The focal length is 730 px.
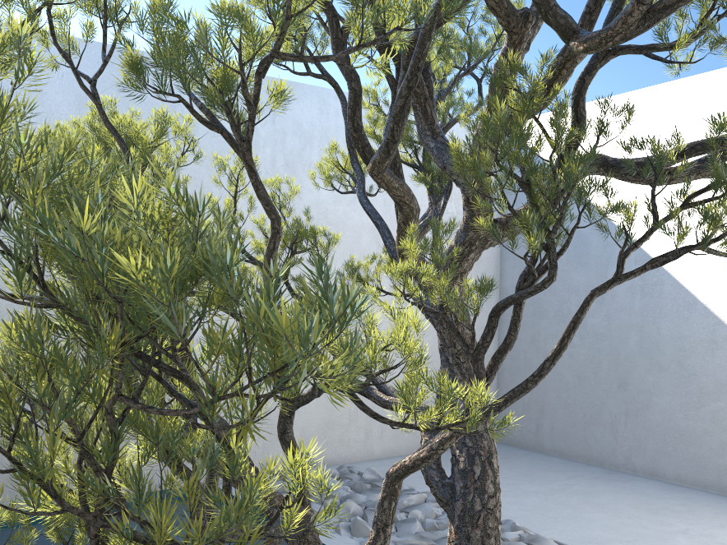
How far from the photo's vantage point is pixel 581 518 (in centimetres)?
412

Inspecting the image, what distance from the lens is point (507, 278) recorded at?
20.7 ft

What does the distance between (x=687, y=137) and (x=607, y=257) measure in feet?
3.20

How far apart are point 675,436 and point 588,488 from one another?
2.44 feet

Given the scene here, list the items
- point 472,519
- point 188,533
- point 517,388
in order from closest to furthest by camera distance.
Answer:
point 188,533
point 517,388
point 472,519

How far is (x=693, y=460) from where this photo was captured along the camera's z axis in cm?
487

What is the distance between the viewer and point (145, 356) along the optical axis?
0.65 metres

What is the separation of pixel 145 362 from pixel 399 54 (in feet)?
4.25

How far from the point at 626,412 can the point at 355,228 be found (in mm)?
2403

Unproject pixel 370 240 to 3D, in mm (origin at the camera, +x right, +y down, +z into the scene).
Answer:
(52, -240, 5565)

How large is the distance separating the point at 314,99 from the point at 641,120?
7.61 ft

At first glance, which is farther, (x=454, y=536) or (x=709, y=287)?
(x=709, y=287)

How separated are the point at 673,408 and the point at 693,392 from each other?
0.19 m

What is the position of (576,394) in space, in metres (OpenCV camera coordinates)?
(1.66, 0.96, 5.66)

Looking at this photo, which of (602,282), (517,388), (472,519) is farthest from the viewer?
(602,282)

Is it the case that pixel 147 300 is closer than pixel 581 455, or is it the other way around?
pixel 147 300

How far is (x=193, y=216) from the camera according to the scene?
1.79 ft

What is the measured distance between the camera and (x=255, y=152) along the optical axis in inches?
197

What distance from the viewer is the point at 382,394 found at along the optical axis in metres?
2.37

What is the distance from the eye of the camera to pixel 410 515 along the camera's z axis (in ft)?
13.3

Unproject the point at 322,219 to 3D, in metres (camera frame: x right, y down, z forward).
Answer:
(-0.30, -0.38, 5.32)

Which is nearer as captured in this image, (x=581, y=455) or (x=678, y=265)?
(x=678, y=265)

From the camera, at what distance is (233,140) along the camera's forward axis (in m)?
1.21
